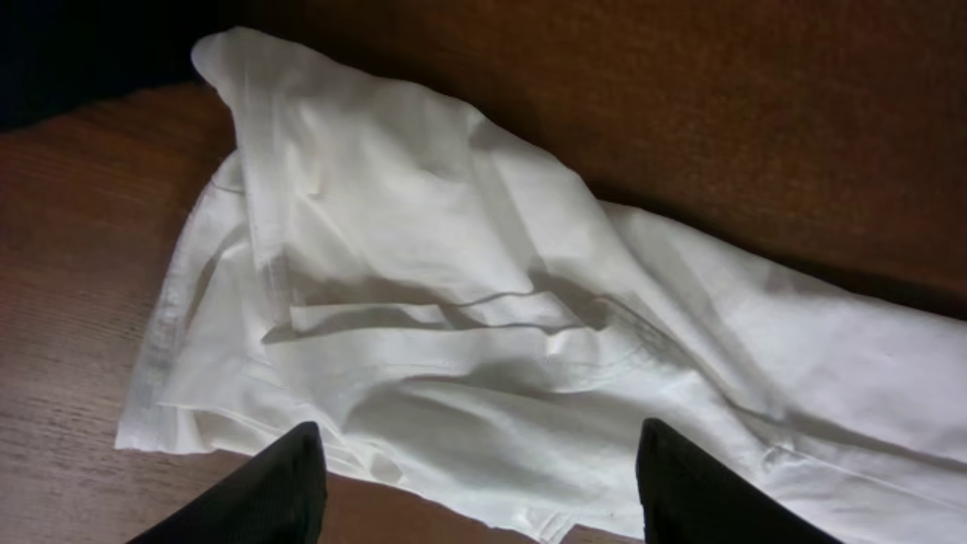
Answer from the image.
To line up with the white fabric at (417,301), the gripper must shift left.
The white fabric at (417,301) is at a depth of 18.4 centimetres.
